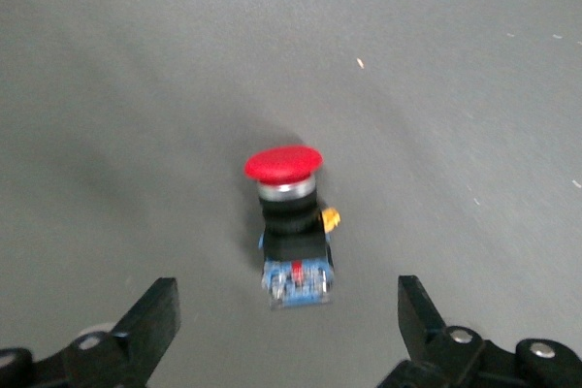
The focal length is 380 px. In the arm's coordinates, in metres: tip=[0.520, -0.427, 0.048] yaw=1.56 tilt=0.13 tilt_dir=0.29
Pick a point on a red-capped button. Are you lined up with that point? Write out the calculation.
Red-capped button: pixel (290, 224)
Where the gripper would land: (291, 270)
Error right in the picture ~ 0.001 m
Error up in the picture ~ 0.025 m
Picture right, in the arm's axes = (cos(yaw), sin(yaw)) = (cos(1.56), sin(1.56)) = (0.011, 1.000)
Picture up, in the arm's axes = (-sin(yaw), cos(yaw)) = (-1.000, 0.011)
Move = error right * picture right + error up * picture up = 0.001 * (0.011, 1.000) + 0.025 * (-1.000, 0.011) = (-0.025, 0.001) m
Target = tip + move = (0.520, -0.427) + (-0.025, 0.001) = (0.495, -0.426) m
Length of the move = sqrt((-0.025)**2 + 0.001**2) = 0.025 m
Lined up (within 0.02 m)? 0.025 >= 0.02, so no
